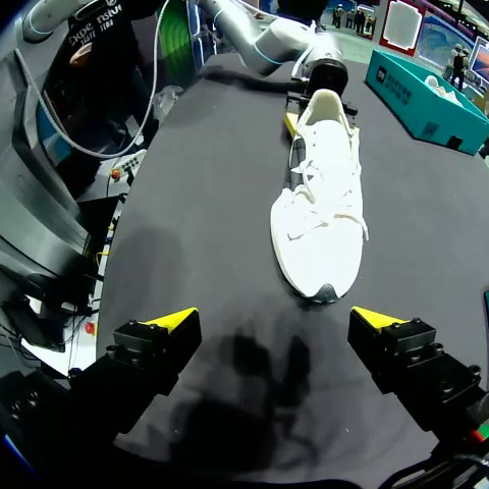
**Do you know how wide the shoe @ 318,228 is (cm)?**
Roughly 10.5 cm

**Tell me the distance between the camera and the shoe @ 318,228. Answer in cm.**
Roughly 21.7 cm

